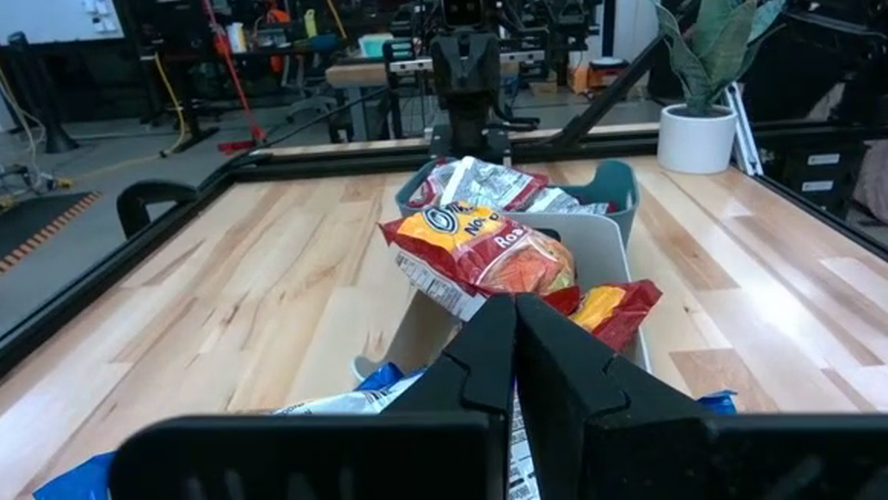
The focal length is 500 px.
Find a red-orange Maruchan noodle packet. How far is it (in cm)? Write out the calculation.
Position in the image: (471, 256)
Edge pixels: (398, 265), (571, 254)
Apparent size = sqrt((571 - 398)^2 + (265 - 254)^2) = 173 px
Physical size: about 9.9 cm
Depth = focal length * physical size / apparent size = 500 * 9.9 / 173 = 28.6 cm
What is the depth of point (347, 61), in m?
2.06
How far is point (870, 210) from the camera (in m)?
2.26
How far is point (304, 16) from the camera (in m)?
3.81
